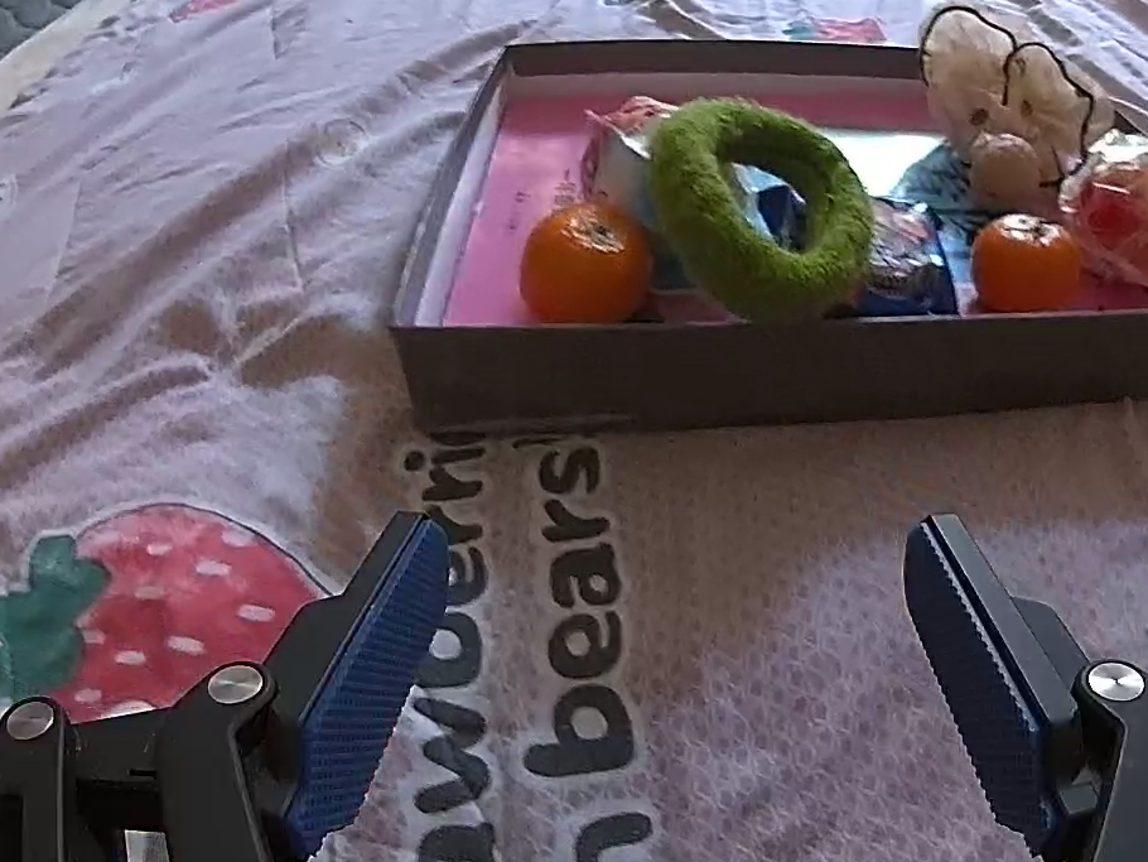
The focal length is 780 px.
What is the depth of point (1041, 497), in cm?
19.2
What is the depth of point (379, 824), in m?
0.122
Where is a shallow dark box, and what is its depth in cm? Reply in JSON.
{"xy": [482, 380], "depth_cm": 20.4}
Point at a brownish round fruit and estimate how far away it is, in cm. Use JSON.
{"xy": [587, 260], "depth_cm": 22.3}
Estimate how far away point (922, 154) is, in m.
0.344
